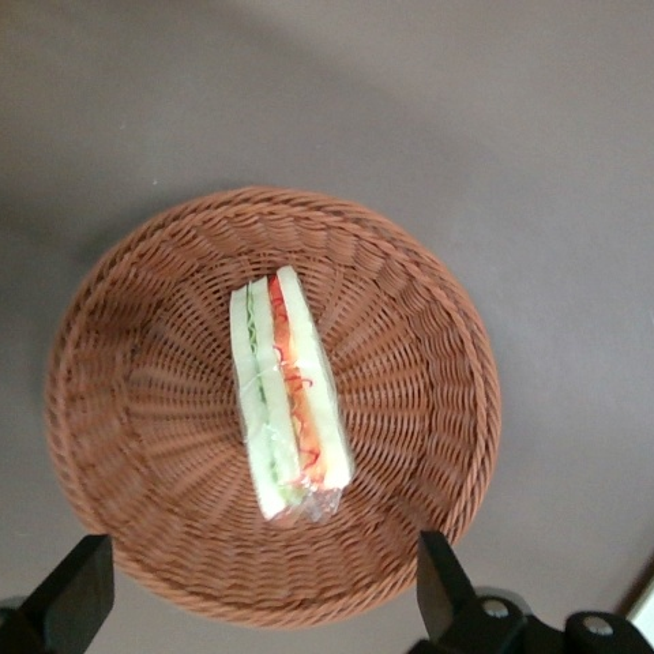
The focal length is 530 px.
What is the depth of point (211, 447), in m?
0.380
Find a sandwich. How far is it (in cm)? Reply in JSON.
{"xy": [286, 395], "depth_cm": 29.1}
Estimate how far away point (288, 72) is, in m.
0.355
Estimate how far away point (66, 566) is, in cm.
12.2
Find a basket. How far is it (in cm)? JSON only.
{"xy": [149, 410], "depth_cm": 37.8}
